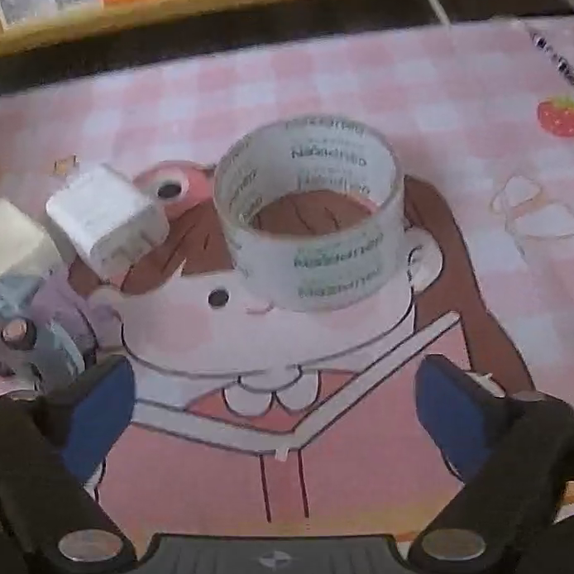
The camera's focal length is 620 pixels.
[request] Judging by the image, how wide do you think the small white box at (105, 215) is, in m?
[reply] 0.042
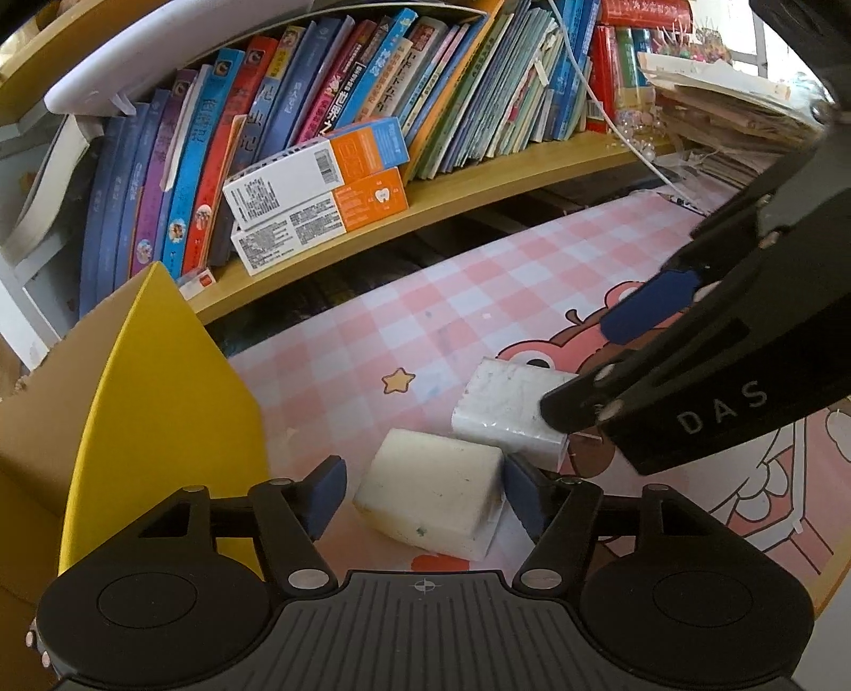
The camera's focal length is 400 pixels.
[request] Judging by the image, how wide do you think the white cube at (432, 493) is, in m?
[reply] 0.056
